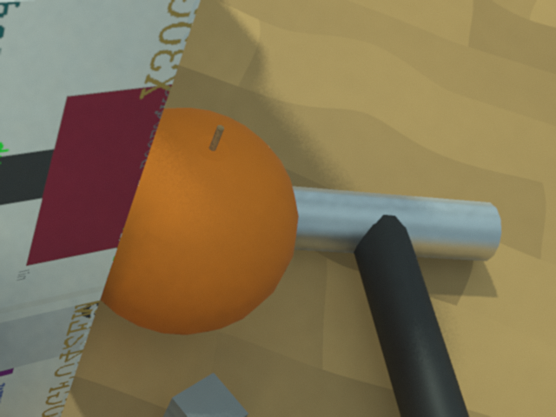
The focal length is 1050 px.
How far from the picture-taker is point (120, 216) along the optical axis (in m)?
0.279

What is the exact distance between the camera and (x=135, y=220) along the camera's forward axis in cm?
34.7

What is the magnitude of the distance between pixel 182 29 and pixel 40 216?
0.063 metres

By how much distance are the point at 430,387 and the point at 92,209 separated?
17.3 centimetres

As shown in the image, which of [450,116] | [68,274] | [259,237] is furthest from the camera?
[450,116]

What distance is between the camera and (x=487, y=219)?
46.1 centimetres

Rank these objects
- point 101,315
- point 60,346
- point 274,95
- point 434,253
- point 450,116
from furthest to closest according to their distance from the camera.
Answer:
point 450,116, point 274,95, point 434,253, point 101,315, point 60,346

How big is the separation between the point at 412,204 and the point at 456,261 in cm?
4.2

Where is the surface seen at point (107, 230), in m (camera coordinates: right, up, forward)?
(-0.046, -0.006, 0.281)

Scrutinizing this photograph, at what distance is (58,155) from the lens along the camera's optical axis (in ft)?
0.811

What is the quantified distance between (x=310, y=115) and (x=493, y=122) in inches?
4.23

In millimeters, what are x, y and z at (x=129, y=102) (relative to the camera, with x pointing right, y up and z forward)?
(-35, 25, 244)

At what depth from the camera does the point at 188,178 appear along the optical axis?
1.147 ft

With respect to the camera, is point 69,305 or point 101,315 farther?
point 101,315

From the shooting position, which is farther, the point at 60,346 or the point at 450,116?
the point at 450,116

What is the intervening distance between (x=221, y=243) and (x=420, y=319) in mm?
101

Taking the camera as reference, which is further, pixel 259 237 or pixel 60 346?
pixel 259 237

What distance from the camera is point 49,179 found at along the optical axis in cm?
25.2

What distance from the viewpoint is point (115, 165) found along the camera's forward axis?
0.855 feet

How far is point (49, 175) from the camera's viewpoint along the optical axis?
0.825ft

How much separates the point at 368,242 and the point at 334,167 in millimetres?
65

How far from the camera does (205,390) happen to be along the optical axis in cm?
36.4

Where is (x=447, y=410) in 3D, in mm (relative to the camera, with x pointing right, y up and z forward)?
(62, -74, 385)
